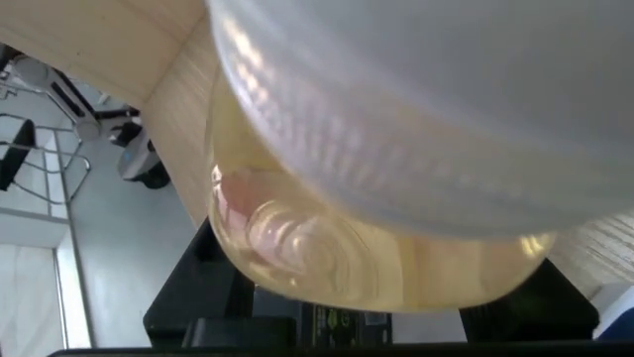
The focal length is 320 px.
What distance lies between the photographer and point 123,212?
182.9 centimetres

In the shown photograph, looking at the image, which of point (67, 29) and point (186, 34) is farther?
point (186, 34)

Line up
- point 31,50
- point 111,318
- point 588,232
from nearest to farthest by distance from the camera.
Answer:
point 588,232, point 31,50, point 111,318

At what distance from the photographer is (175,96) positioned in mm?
492

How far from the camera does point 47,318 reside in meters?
1.82

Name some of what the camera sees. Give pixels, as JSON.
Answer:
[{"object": "bottle", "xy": [376, 247]}]

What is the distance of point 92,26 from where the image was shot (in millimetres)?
454

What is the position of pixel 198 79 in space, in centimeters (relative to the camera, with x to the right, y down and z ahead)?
(-17.4, -14.2, 47.1)

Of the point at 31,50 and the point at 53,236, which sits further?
the point at 53,236

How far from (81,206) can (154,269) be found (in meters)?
1.08

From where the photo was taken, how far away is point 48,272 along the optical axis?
2.02 metres

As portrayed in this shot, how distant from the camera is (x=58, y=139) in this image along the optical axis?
254.1cm

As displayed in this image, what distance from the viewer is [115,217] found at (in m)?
1.86

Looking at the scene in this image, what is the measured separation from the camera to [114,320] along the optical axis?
4.994ft

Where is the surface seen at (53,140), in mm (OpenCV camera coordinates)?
(-2067, -289, 2509)

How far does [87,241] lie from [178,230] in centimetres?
87.3

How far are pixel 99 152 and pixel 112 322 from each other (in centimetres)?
128.6

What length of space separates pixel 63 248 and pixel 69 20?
2.24 metres
